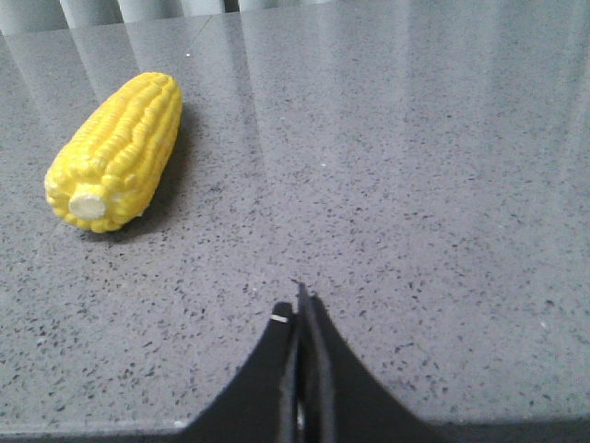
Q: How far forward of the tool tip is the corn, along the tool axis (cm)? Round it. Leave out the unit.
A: 11
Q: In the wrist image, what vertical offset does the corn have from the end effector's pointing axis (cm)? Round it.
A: 1 up
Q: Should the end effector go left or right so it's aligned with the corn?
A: left
